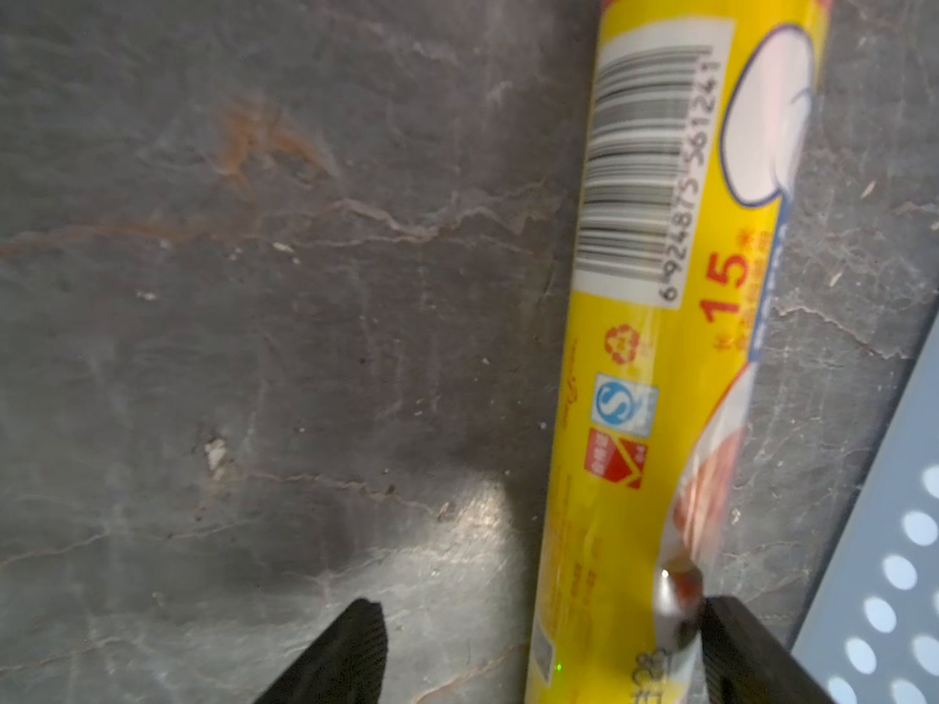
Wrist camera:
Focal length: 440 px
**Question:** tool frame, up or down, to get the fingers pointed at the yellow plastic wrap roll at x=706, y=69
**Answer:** It's up.

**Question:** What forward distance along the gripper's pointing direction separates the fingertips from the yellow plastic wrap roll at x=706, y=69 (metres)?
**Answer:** The yellow plastic wrap roll at x=706, y=69: 0.019 metres.

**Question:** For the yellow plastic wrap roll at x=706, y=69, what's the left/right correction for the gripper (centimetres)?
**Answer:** My estimate is 2.7 centimetres right.

